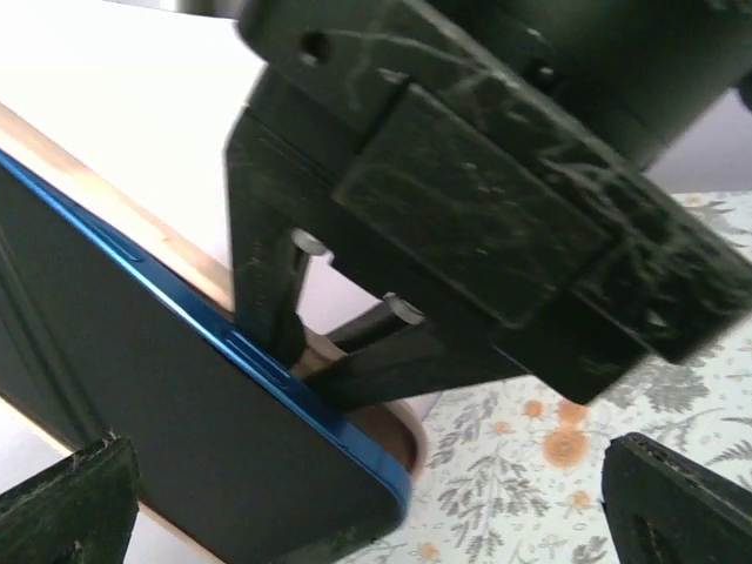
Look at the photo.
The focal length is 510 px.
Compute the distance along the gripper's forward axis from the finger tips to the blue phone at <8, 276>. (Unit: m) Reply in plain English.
In the pointing direction, the distance still to close between the jaws and the blue phone at <8, 276> is 0.036 m.
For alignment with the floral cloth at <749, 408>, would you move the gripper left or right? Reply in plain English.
With respect to the fingers, the floral cloth at <749, 408> is located on the right.
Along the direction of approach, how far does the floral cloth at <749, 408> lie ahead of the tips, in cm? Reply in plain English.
Measured along the approach axis, the fingertips are short of the floral cloth at <749, 408> by 25.2 cm.
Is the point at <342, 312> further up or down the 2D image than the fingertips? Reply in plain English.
In the 2D image, the point at <342, 312> appears further up.
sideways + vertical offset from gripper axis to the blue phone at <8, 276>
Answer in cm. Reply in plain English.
To center the blue phone at <8, 276> on the tool axis, the gripper moves 8.5 cm to the left and 2.2 cm up.
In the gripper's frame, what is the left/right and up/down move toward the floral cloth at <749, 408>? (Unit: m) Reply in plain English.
In the gripper frame, pointing the fingers straight at the floral cloth at <749, 408> calls for a shift of 0.305 m to the right and 0.189 m down.
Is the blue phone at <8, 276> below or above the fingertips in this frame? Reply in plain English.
In the frame, the blue phone at <8, 276> is above the fingertips.
